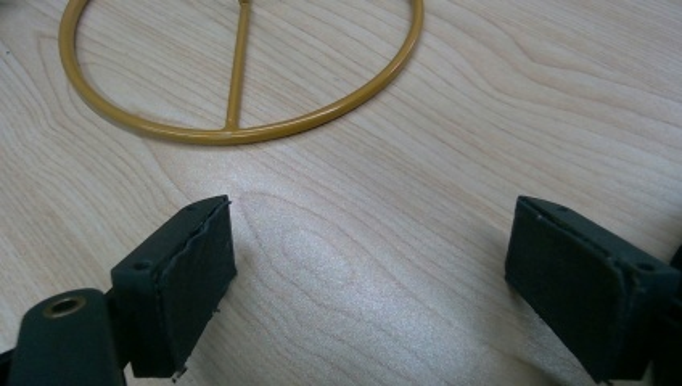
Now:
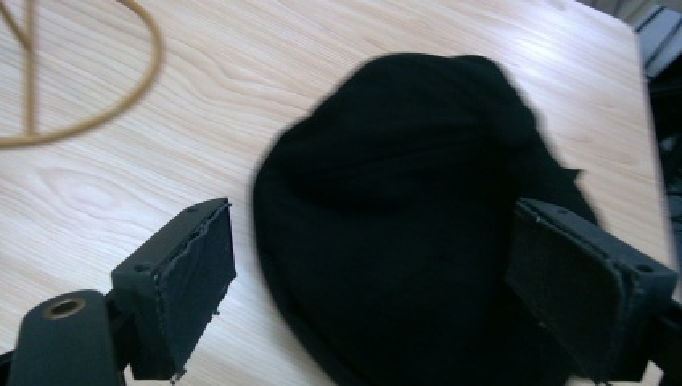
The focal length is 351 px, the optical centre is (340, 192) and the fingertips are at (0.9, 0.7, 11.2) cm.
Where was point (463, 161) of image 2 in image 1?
out of view
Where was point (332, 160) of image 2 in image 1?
out of view
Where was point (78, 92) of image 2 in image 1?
[302, 68]
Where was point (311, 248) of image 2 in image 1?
out of view
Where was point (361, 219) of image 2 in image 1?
out of view
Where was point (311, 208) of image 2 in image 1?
out of view
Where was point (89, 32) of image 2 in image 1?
out of view
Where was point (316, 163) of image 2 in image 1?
out of view
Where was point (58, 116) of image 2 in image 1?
[273, 103]
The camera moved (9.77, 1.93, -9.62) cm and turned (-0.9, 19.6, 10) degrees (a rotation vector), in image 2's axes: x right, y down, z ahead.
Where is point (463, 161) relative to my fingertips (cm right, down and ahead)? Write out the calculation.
Match in image 1: out of view, so can't triangulate
Depth ≈ 14.8 cm
Right of the camera = (x - centre x) × depth / focal length = (463 - 340) × 14.8 / 351 = 5.2 cm
Down from the camera = (y - centre y) × depth / focal length = (161 - 192) × 14.8 / 351 = -1.3 cm
From the fingertips = (right, down, depth) - fingertips = (5.2, -1.3, 14.8) - (0.9, 0.7, 11.2) = (4.3, -2.0, 3.6) cm
Between the fingers? no
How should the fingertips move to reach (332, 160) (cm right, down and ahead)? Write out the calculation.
Match in image 1: out of view, so can't triangulate
Depth ≈ 15.8 cm
Right of the camera = (x - centre x) × depth / focal length = (332 - 340) × 15.8 / 351 = -0.4 cm
Down from the camera = (y - centre y) × depth / focal length = (160 - 192) × 15.8 / 351 = -1.4 cm
From the fingertips = (right, down, depth) - fingertips = (-0.4, -1.4, 15.8) - (0.9, 0.7, 11.2) = (-1.3, -2.1, 4.6) cm
Between the fingers? no
